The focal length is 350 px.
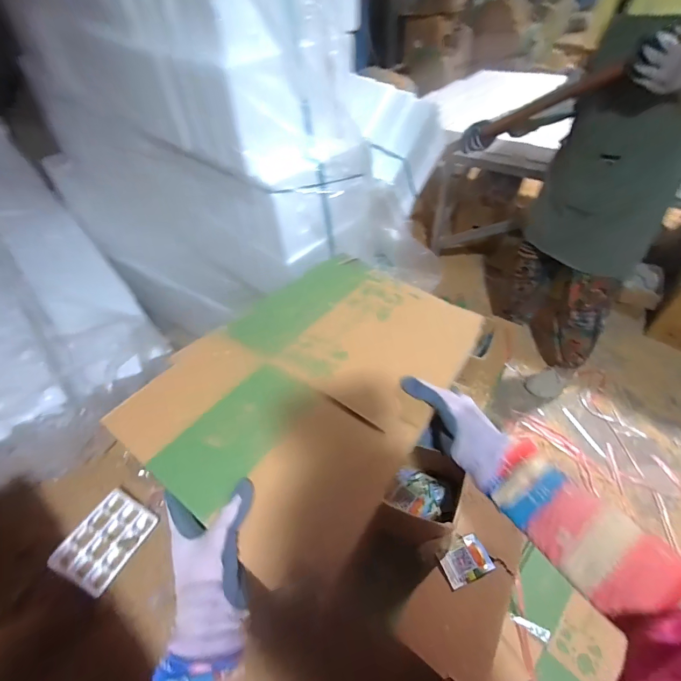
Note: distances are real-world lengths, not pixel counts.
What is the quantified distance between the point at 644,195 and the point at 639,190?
2.1 centimetres

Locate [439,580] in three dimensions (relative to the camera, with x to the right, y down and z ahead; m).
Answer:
(0.165, 0.402, 0.592)

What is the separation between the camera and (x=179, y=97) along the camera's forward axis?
68.8cm

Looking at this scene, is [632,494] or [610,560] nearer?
[610,560]

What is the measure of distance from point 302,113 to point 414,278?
0.587m

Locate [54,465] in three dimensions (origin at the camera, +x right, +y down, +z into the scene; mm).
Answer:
(-1032, 450, 1278)

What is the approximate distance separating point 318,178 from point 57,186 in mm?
1707

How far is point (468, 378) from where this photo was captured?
37.66 inches

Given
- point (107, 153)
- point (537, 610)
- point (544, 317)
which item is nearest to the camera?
point (537, 610)

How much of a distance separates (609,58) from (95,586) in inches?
78.63

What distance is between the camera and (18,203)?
5.190 ft

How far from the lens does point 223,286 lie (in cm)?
133.7

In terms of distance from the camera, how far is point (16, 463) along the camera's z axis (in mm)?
1234

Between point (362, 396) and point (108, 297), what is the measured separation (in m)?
1.587

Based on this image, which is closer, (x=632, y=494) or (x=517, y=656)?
(x=517, y=656)

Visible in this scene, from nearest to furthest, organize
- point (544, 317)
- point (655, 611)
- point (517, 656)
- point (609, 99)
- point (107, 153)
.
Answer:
1. point (655, 611)
2. point (517, 656)
3. point (609, 99)
4. point (107, 153)
5. point (544, 317)

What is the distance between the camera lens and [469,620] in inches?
22.31

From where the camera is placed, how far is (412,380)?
44.1 cm

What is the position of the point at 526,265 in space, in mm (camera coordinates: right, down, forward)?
(759, -307, 1445)

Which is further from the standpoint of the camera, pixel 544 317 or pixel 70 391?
pixel 544 317

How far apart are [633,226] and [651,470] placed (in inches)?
36.74

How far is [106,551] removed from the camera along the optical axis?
1.108 meters

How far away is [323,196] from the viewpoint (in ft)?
2.584
